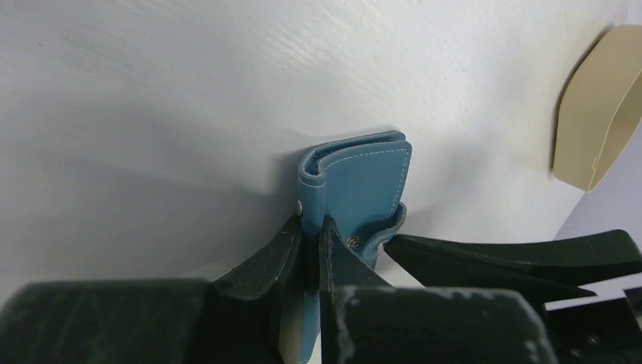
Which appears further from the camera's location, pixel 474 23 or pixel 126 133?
pixel 474 23

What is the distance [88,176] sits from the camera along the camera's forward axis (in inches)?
3.53

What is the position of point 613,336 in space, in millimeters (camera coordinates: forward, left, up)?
(153, -136, -71)

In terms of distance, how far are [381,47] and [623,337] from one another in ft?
0.566

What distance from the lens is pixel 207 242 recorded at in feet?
0.412

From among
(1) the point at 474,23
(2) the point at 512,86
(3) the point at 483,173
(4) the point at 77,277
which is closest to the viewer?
(4) the point at 77,277

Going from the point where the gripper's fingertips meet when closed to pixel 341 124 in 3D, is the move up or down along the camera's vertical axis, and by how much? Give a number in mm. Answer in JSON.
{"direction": "up", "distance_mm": 43}

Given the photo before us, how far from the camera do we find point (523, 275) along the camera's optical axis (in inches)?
6.68

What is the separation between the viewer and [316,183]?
123mm

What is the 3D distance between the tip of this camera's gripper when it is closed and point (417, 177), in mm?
84

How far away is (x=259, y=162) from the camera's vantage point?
0.124 m

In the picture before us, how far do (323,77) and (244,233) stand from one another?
69mm

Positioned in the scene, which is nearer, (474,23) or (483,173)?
(474,23)

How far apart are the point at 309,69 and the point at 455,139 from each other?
0.129m

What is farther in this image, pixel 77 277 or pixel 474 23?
pixel 474 23

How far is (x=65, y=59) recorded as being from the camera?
0.248 feet

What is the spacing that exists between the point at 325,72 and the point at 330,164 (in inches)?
1.41

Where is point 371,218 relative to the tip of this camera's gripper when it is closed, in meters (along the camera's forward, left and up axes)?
(0.026, -0.029, -0.001)

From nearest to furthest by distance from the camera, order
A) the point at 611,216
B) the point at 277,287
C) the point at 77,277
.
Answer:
the point at 277,287
the point at 77,277
the point at 611,216

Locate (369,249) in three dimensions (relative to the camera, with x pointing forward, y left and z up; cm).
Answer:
(18.0, -2.4, -3.4)

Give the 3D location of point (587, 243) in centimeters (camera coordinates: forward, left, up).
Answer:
(17.0, -13.8, -3.0)

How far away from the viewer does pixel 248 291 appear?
0.067 metres

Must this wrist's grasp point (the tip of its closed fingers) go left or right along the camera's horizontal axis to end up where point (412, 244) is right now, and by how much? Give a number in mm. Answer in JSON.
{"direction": "right", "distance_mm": 54}

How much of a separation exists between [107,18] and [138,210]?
5.5 centimetres

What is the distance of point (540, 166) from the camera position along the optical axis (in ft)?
1.180

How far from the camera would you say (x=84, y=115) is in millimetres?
83

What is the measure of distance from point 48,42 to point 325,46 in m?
0.078
